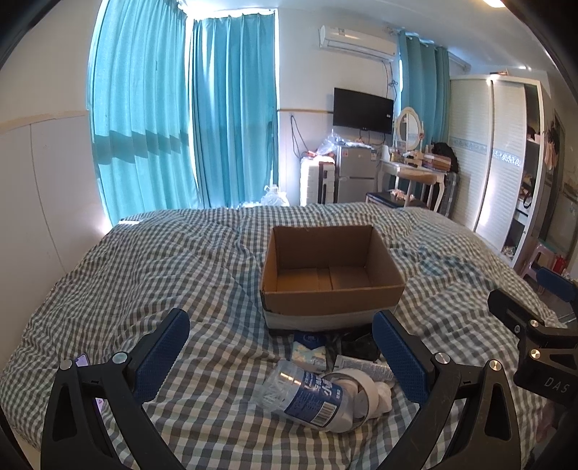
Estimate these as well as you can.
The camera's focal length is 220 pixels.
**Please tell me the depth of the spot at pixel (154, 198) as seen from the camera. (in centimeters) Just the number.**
132.8

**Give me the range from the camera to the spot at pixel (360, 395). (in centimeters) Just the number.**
19.9

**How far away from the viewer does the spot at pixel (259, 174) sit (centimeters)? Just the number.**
240.8

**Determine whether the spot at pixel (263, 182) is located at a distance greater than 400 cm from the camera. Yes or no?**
No

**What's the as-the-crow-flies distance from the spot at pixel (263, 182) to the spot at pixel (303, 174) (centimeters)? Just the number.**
54.1

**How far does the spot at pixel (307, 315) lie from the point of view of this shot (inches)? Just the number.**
12.7

